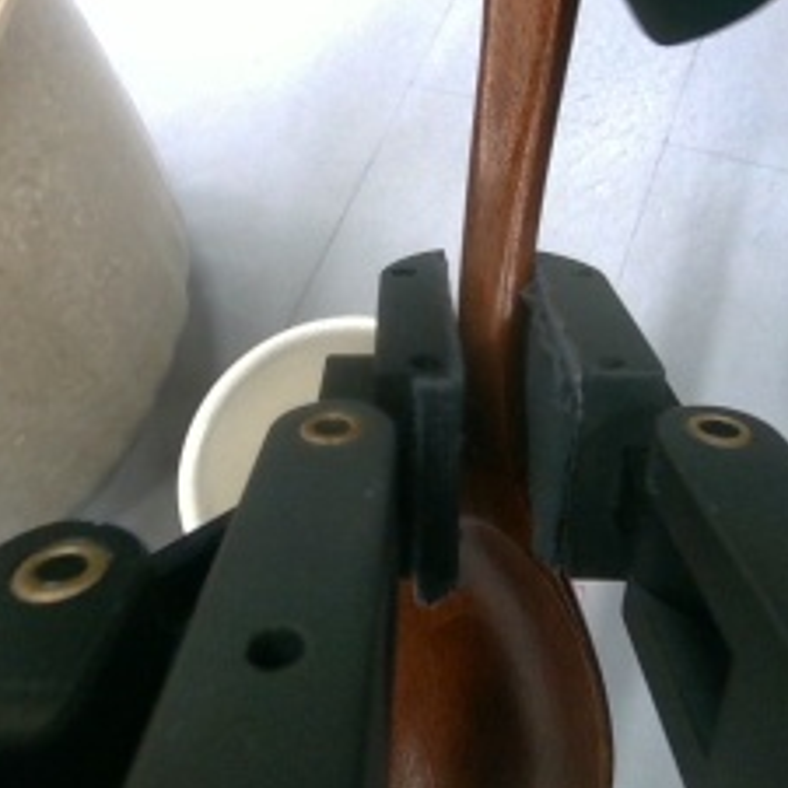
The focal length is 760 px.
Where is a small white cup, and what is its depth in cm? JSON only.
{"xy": [267, 383], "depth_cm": 16.1}
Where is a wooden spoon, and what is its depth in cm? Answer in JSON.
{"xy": [499, 744], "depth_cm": 9.6}
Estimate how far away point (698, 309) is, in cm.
22.8
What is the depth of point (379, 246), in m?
0.247
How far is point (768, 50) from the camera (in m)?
0.265
